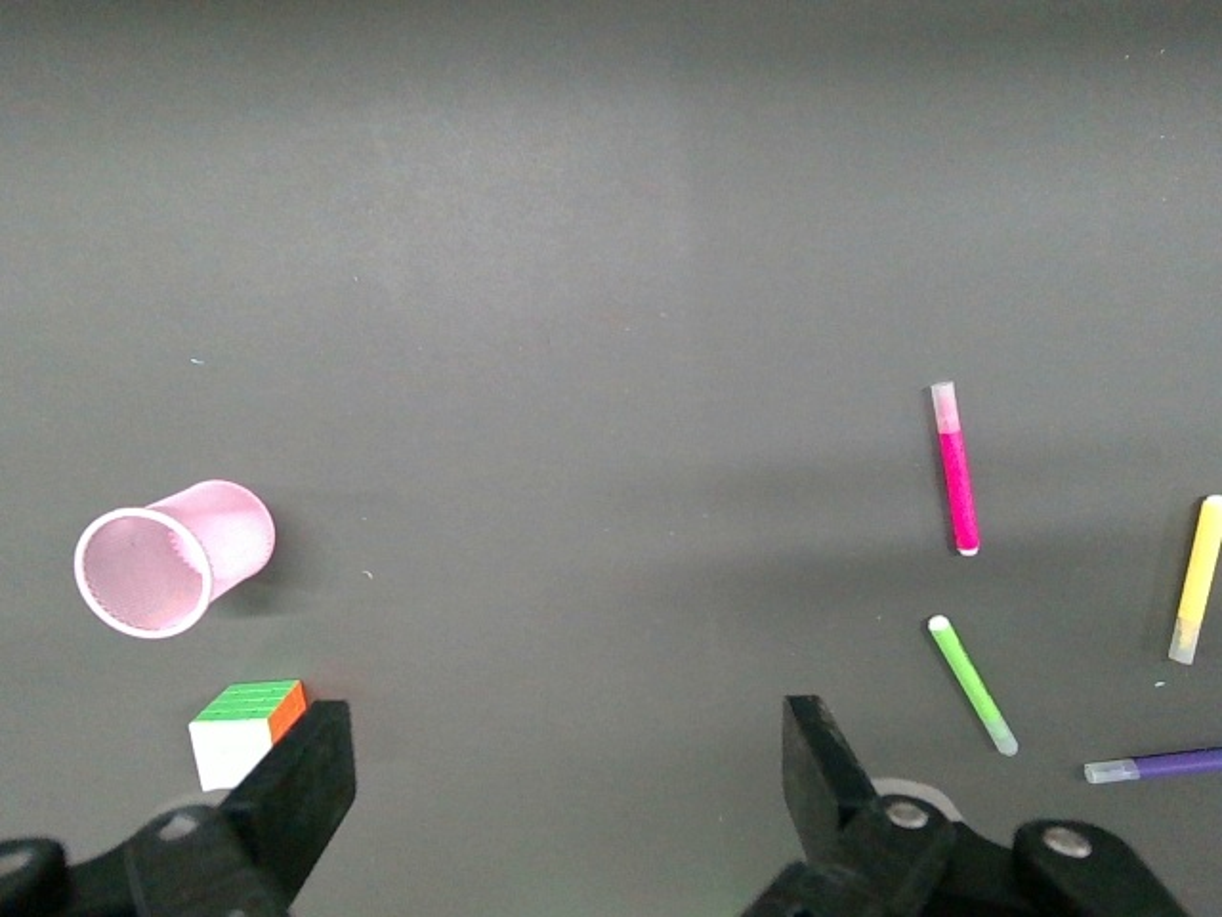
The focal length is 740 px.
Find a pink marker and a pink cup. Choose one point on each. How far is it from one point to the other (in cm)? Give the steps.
Pink marker: at (951, 444), depth ≈ 53.2 cm
Pink cup: at (159, 562), depth ≈ 53.1 cm
Offset across the image ≈ 57.9 cm
Depth offset = 53.2 − 53.1 = 0.1 cm
Distance = √(offset across the image² + depth offset²) = √(57.9² + 0.1²) = 57.9 cm
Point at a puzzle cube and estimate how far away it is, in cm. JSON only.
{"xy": [235, 730], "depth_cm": 54.5}
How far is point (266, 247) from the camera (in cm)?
52.7
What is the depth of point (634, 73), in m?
0.49
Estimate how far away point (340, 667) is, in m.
0.60
